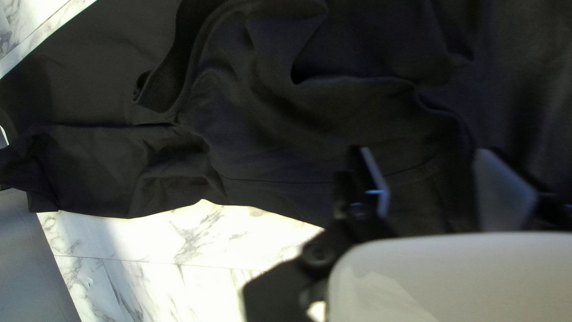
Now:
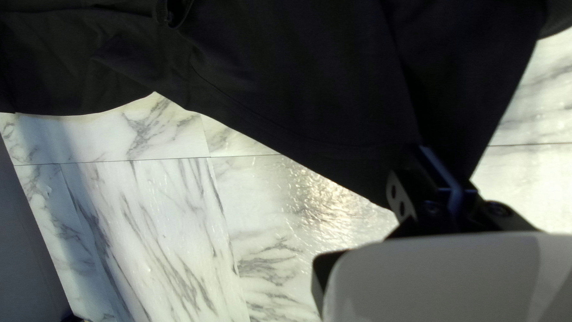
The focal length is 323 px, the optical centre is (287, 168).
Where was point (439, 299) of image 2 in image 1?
on the gripper
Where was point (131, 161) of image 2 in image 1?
[179, 265]
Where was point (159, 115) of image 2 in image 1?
[209, 227]
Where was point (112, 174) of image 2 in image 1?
[158, 275]
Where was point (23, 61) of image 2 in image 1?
[67, 168]
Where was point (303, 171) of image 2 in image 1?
hidden
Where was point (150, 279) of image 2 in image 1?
out of view
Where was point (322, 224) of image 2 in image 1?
out of view
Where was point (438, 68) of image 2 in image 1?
hidden
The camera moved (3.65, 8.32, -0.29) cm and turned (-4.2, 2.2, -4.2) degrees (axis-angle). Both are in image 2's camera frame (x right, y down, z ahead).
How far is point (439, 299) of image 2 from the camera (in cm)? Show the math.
Same point in image 1: it moves with the camera, so can't triangulate
Depth ≈ 6.3 cm
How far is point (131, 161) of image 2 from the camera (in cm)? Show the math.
Same point in image 1: (179, 265)
Lens distortion: small
With the camera's turn undone = (179, 265) rotated by (4.2, -2.2, 4.2) degrees = (161, 232)
Disparity in y = 232 - 161 = 71 px
Pixels from centre = 232 - 168 = 64 px
Depth = (focal length · move down - pixels from centre · move ahead) / disparity = (323 · 8.32 - 64 · (-0.29)) / 71 = (2687.36 - (-18.56)) / 71 = 2705.92 / 71 = 38.1 cm
